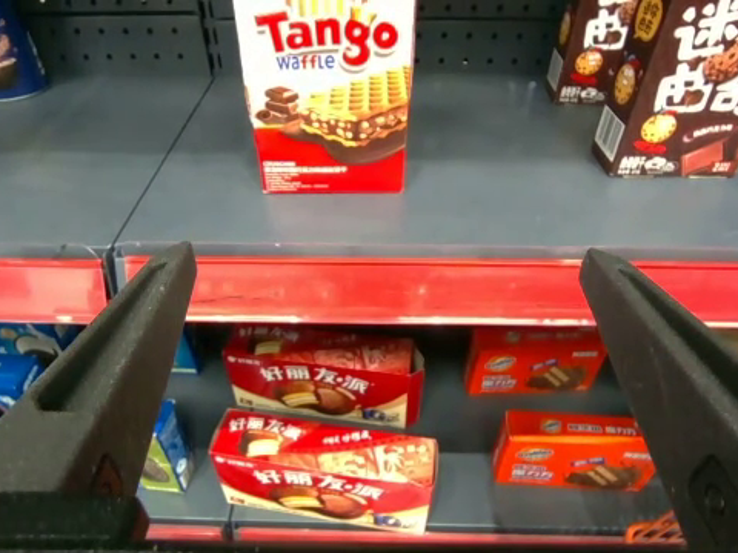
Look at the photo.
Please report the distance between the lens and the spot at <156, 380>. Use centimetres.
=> 9.7 cm.
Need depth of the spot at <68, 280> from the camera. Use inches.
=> 10.6 in.
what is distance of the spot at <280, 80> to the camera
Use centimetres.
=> 26.9 cm.
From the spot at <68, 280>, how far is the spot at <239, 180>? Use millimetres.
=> 117 mm.
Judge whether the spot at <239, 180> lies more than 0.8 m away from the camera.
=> Nope.
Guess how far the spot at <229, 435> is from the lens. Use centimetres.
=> 48.1 cm.
